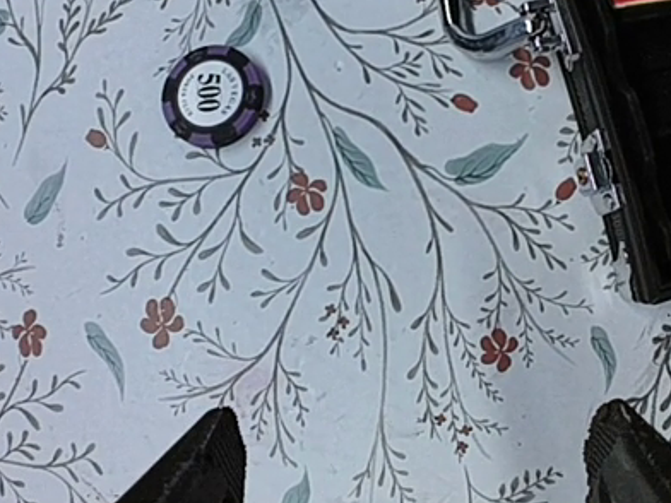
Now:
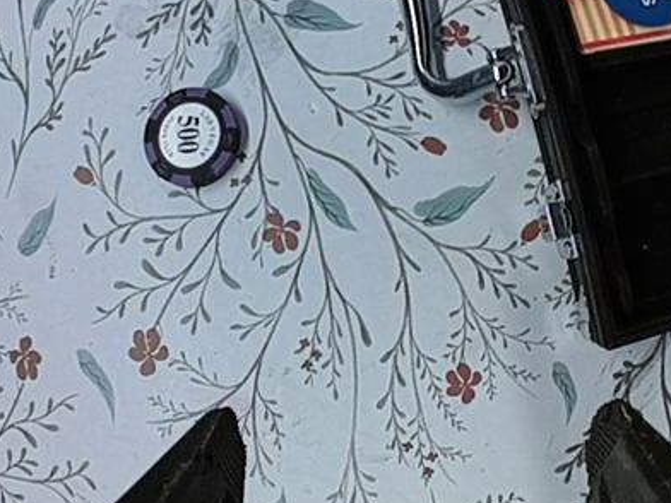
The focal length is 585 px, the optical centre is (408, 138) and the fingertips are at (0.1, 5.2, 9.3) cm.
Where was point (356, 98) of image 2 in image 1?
[384, 56]
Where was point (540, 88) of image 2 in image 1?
[574, 38]
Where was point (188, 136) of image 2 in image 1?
[209, 94]
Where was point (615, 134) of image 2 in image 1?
[646, 90]
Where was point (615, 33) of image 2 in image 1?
out of view
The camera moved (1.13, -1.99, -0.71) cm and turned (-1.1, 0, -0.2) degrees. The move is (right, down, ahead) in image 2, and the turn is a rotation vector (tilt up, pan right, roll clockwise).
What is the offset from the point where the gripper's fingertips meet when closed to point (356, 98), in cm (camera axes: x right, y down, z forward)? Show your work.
Same point in image 1: (384, 56)
Lens distortion: small
Corrected for the turn = (384, 56) rotated by (1.1, 0, 0.2) degrees = (384, 44)
Parallax in y = 44 − 98 = -54 px
Pixels from centre = 44 − 138 = -94 px
Depth = (focal length × move down − pixels from centre × move ahead) ÷ parallax = (585 × (-1.99) − (-94) × (-0.71)) ÷ (-54) = (-1164.15 − 66.74) ÷ (-54) = -1230.89 ÷ (-54) = 22.8 cm
Right of the camera = (x − centre x) × depth ÷ focal length = (356 − 408) × 22.8 ÷ 585 = -2.0 cm
Down from the camera = (y − centre y) × depth ÷ focal length = (98 − 138) × 22.8 ÷ 585 = -1.6 cm
Offset = (right, down, depth) − fingertips = (-2.0, -1.6, 22.8) − (0.1, 5.2, 9.3) = (-2.1, -6.8, 13.5) cm
Would the fingertips close on that exact spot? no
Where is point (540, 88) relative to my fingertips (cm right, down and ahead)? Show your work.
Same point in image 1: (574, 38)
Lens distortion: small
Corrected for the turn = (574, 38) rotated by (1.1, 0, 0.2) degrees = (575, 27)
Parallax in y = 27 − 88 = -61 px
Pixels from centre = 27 − 138 = -111 px
Depth = (focal length × move down − pixels from centre × move ahead) ÷ parallax = (585 × (-1.99) − (-111) × (-0.71)) ÷ (-61) = (-1164.15 − 78.81) ÷ (-61) = -1242.96 ÷ (-61) = 20.4 cm
Right of the camera = (x − centre x) × depth ÷ focal length = (540 − 408) × 20.4 ÷ 585 = 4.6 cm
Down from the camera = (y − centre y) × depth ÷ focal length = (88 − 138) × 20.4 ÷ 585 = -1.7 cm
Offset = (right, down, depth) − fingertips = (4.6, -1.7, 20.4) − (0.1, 5.2, 9.3) = (4.5, -6.9, 11.1) cm
Would the fingertips close on that exact spot? no
